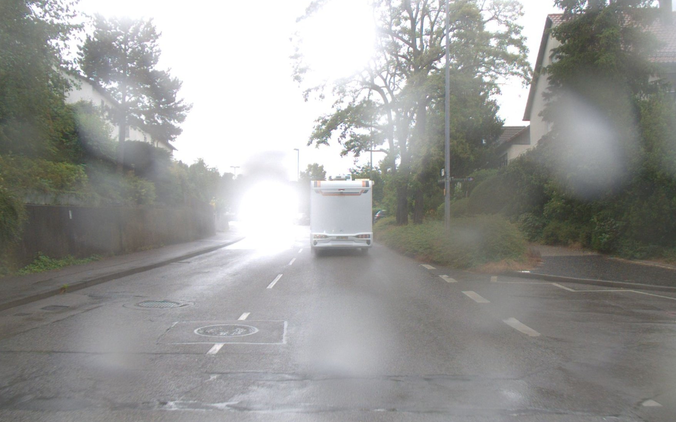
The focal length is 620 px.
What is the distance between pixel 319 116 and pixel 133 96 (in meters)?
8.74

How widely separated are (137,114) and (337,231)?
444 inches

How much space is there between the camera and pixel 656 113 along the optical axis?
17.7m

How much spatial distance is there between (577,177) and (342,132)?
1858 cm

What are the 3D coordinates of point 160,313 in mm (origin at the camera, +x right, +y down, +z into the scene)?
(-2753, 1522, 9665)

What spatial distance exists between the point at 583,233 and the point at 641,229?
2940mm

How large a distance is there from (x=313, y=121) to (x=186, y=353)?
82.1 ft

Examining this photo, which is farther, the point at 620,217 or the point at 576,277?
the point at 620,217

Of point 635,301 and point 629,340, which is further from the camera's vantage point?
point 635,301

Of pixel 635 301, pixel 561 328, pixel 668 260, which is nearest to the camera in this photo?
pixel 561 328

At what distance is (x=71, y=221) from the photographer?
1724 cm

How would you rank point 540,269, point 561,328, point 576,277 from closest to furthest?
1. point 561,328
2. point 576,277
3. point 540,269

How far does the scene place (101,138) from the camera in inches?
849

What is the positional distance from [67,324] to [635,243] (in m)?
15.9

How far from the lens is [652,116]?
1767cm

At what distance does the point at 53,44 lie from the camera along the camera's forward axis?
12.1 m

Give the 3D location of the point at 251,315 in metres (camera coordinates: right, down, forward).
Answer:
(-1.30, 1.50, 9.33)

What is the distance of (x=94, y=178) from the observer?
21.3 meters

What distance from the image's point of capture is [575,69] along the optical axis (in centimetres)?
2056

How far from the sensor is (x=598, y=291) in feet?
40.9

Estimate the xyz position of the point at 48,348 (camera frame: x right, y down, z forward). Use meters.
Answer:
(-3.25, 1.48, 7.01)

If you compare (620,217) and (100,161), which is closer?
(620,217)

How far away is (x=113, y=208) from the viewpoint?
21.2m
